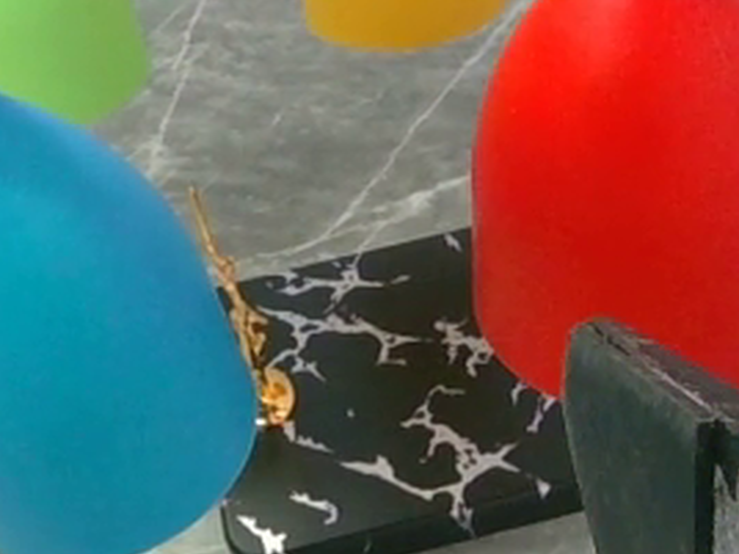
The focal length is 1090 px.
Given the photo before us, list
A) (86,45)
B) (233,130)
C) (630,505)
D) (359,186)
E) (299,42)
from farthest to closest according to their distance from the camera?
(299,42) → (233,130) → (359,186) → (86,45) → (630,505)

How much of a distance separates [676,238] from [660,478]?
0.13 metres

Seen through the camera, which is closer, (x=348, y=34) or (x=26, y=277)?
(x=26, y=277)

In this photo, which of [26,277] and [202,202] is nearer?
[26,277]

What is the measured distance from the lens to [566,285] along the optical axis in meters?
0.25

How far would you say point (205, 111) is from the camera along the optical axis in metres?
0.60

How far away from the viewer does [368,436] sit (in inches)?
16.23

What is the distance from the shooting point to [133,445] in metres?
0.24

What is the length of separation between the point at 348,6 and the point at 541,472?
0.607 ft

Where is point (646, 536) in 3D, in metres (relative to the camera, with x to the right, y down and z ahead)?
(0.029, 0.027, 0.120)

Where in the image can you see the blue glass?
(56, 296)

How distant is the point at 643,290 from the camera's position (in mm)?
249

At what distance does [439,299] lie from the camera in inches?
18.10

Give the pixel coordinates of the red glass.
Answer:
(635,144)

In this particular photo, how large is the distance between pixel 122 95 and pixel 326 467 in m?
0.16

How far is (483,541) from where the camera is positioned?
40.0 cm

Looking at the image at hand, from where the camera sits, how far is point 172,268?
240 millimetres

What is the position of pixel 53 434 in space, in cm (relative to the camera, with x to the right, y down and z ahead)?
(-6.7, 3.3, 22.9)

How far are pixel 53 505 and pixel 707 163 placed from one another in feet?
0.53
